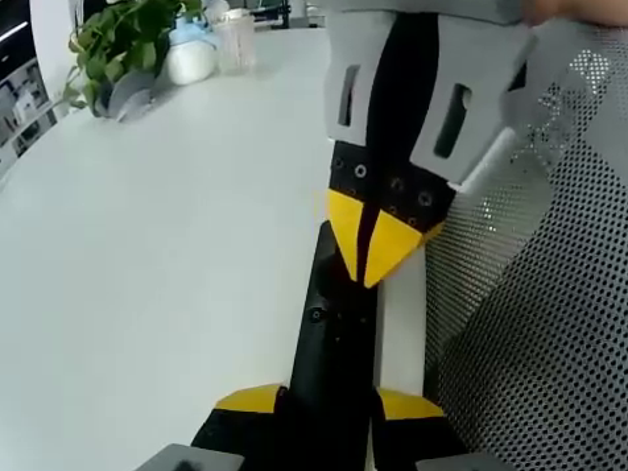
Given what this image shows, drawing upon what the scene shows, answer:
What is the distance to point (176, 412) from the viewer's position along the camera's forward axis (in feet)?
0.382

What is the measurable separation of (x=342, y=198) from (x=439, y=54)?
0.281 feet

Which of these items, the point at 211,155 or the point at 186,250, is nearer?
the point at 186,250

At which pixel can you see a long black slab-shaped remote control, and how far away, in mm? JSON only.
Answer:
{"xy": [330, 366], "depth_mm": 125}

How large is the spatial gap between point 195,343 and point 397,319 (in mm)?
118

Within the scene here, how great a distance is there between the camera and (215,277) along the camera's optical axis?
0.175m

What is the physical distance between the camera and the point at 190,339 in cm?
14.6

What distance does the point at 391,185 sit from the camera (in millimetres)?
120

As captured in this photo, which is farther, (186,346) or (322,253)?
(322,253)

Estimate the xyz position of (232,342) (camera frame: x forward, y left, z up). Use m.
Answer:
(0.146, 0.047, -0.060)

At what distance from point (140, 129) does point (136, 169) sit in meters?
0.139

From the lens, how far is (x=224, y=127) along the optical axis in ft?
1.054

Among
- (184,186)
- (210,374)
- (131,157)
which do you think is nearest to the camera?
(210,374)

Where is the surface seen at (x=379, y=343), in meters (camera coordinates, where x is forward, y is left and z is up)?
(0.136, -0.034, -0.057)

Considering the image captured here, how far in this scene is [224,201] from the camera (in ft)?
0.739

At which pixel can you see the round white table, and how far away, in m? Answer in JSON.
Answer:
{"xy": [132, 279], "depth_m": 0.176}

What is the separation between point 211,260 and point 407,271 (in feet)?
0.428

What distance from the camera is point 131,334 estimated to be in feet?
0.482

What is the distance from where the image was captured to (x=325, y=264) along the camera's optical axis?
0.557ft
